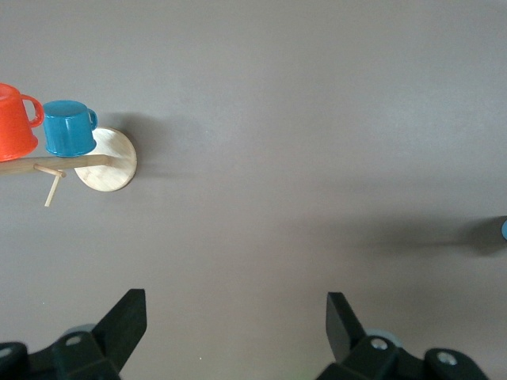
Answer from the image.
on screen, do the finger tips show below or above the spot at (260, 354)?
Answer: above
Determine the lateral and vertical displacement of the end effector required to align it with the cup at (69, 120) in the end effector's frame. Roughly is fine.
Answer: 27 centimetres left, 14 centimetres up
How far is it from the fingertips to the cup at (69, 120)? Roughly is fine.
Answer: 43 centimetres
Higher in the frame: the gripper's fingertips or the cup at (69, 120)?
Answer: the cup at (69, 120)
